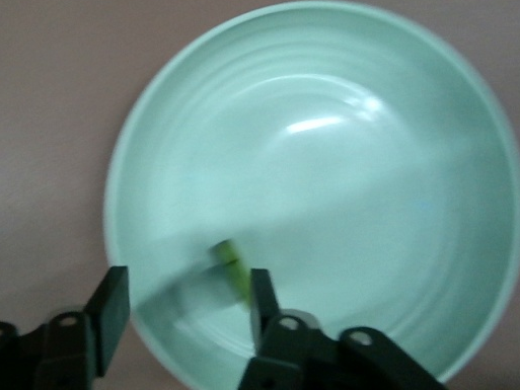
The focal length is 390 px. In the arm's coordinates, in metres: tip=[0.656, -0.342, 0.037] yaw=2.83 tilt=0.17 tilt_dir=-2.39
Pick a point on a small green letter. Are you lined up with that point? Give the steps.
Small green letter: pixel (232, 266)
Spot straight below the gripper: (187, 279)
Offset right in the image: about 0.023 m
Offset up in the image: about 0.006 m
Image right, in the arm's axes = (cos(yaw), sin(yaw)) = (cos(2.83), sin(2.83)) = (-0.952, 0.307)
Image up, in the arm's axes = (-sin(yaw), cos(yaw)) = (-0.307, -0.952)
Move = offset right * image right + offset up * image up = 0.023 * (-0.952, 0.307) + 0.006 * (-0.307, -0.952) = (-0.024, 0.001) m
New position = tip + move = (0.656, -0.342) + (-0.024, 0.001) = (0.632, -0.341) m
Distance to move = sqrt((-0.024)^2 + 0.001^2) = 0.024 m
Lined up (within 0.02 m)? 0.024 >= 0.02, so no
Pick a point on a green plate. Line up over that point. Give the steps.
Green plate: pixel (342, 158)
Spot straight below the gripper: (187, 279)
Offset right in the image: about 0.083 m
Offset up in the image: about 0.059 m
Image right, in the arm's axes = (cos(yaw), sin(yaw)) = (cos(2.83), sin(2.83)) = (-0.952, 0.307)
Image up, in the arm's axes = (-sin(yaw), cos(yaw)) = (-0.307, -0.952)
Move = offset right * image right + offset up * image up = 0.083 * (-0.952, 0.307) + 0.059 * (-0.307, -0.952) = (-0.097, -0.031) m
New position = tip + move = (0.656, -0.342) + (-0.097, -0.031) = (0.559, -0.373) m
Distance to move = sqrt((-0.097)^2 + (-0.031)^2) = 0.102 m
Lined up already (within 0.02 m)? 0.102 >= 0.02, so no
